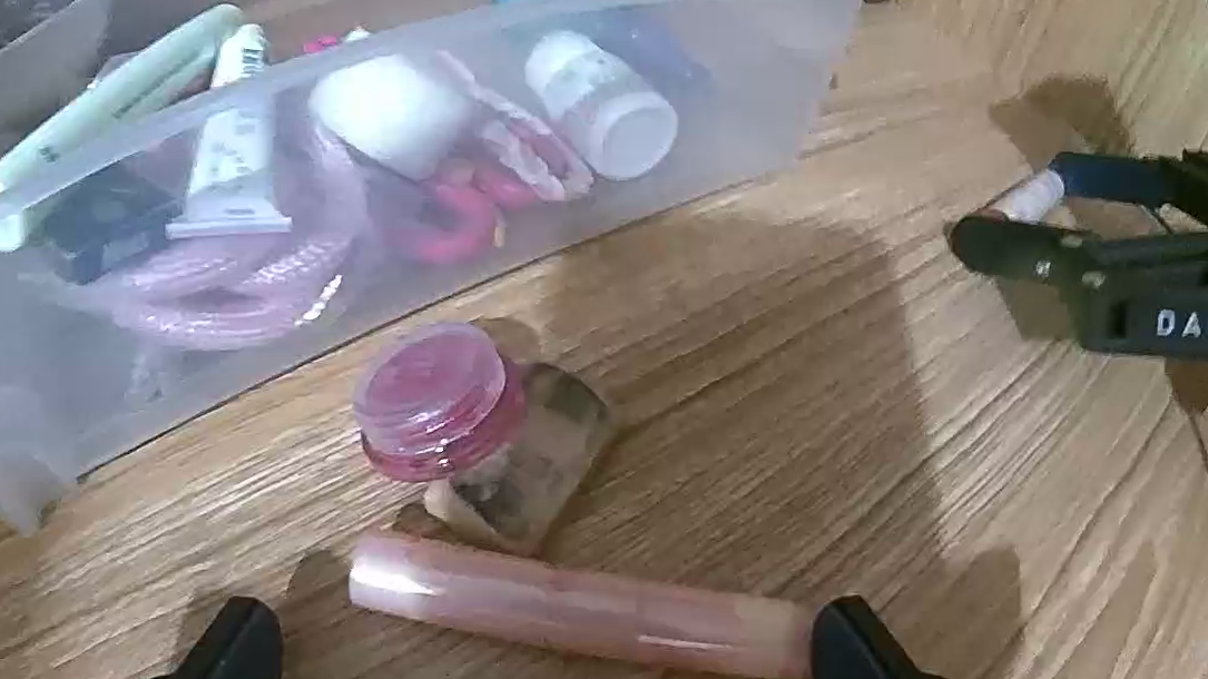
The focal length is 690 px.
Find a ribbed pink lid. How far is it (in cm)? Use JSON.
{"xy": [438, 404], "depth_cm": 12.9}
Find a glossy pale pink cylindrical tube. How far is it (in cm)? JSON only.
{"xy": [577, 610], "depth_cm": 11.3}
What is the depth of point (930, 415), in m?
0.158
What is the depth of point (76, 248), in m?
0.090
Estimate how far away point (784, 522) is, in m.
0.140
